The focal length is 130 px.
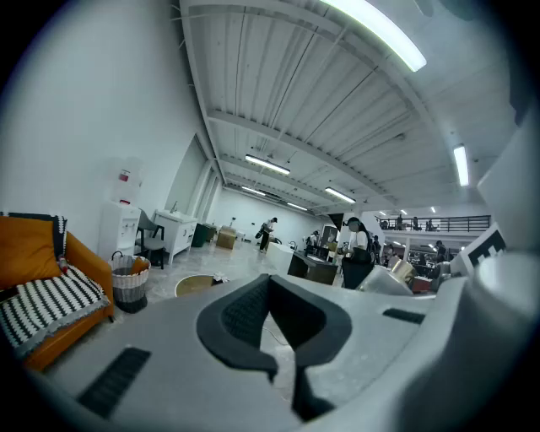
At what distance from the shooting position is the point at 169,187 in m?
1.861

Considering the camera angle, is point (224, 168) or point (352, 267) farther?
point (224, 168)

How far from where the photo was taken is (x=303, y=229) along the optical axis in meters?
5.330

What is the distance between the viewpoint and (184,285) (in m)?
0.823

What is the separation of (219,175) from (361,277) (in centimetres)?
507.8

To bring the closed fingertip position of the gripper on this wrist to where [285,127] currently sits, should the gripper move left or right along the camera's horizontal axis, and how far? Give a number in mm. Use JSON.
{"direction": "right", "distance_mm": 267}

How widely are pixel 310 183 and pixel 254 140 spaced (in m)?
2.399

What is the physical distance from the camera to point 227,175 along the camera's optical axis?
470.7 centimetres

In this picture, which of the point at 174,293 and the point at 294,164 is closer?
the point at 174,293

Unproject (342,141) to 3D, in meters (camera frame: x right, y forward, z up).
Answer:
(1.318, 1.966, 1.336)

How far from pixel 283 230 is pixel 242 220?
1721 mm

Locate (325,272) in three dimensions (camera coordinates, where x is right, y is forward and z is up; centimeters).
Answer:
(86.8, 181.1, -92.5)

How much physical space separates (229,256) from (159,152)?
2.872m

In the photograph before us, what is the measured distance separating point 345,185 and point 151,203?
462.5cm

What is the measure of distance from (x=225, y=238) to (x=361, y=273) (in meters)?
3.839

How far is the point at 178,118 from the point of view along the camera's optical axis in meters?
1.369

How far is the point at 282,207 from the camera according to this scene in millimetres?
5266

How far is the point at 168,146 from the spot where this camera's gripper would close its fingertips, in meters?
2.272

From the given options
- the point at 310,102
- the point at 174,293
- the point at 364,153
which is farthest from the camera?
the point at 364,153

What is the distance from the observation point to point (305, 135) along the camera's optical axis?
2130 millimetres

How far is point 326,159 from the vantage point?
2.395 meters

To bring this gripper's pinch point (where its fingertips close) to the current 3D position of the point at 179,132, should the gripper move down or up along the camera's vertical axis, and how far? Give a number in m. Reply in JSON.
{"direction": "up", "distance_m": 1.337}

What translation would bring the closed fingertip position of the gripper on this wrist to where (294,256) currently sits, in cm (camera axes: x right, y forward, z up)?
(49.1, 235.6, -78.9)

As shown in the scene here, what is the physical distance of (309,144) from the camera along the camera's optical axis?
2340mm

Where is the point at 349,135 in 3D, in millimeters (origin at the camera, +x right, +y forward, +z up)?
(1362, 1768, 1350)

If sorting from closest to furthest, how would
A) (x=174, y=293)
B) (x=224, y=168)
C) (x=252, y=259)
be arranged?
(x=174, y=293) < (x=252, y=259) < (x=224, y=168)

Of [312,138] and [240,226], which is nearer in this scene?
[312,138]
